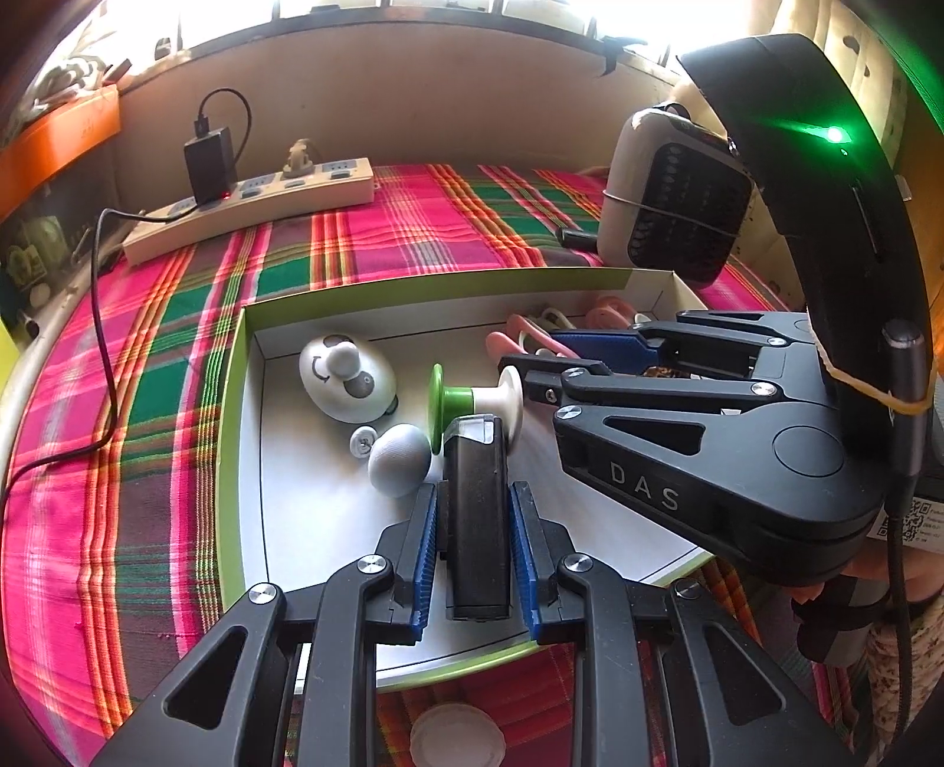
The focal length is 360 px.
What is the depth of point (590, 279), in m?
0.179
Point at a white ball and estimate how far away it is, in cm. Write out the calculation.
Position in the image: (401, 456)
Endpoints: (383, 494), (416, 427)
Size in the image = sqrt((416 - 383)**2 + (494 - 427)**2) = 75 px
True size ~ 2.5 cm
Depth = focal length * true size / size in the image = 360 * 2.5 / 75 = 12.0 cm
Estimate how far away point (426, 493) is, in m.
0.112
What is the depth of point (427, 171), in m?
0.346
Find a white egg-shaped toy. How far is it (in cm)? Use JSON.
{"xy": [346, 374], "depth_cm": 13.2}
